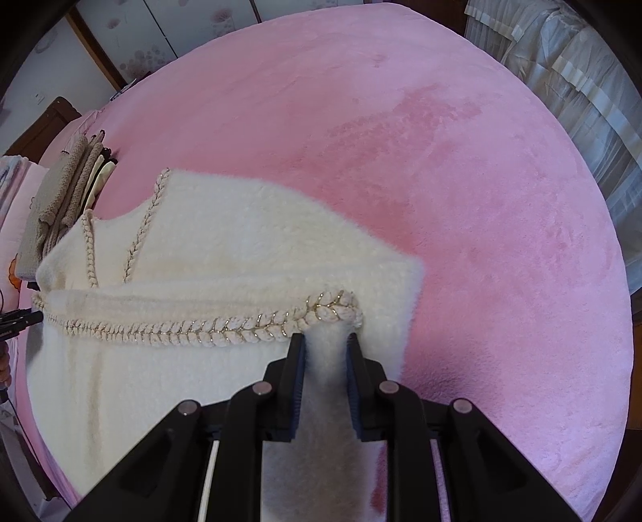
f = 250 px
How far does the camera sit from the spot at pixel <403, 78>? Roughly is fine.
Somewhere near 20 centimeters.
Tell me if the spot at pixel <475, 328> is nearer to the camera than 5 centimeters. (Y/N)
N
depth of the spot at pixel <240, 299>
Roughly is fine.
Roughly 13 centimeters from the viewpoint.
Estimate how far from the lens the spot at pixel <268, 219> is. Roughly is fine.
Depth: 15 centimeters.
